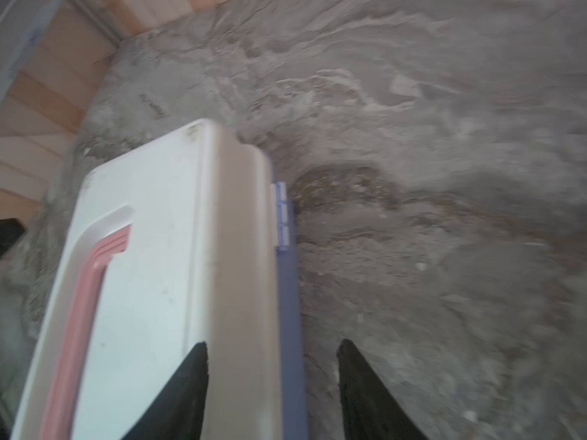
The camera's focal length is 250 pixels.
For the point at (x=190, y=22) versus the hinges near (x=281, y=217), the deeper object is the point at (x=190, y=22).
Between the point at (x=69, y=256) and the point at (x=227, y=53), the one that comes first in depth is the point at (x=69, y=256).
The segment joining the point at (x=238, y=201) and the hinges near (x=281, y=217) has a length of 3.8 centimetres.
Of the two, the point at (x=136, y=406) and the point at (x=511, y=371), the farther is the point at (x=511, y=371).
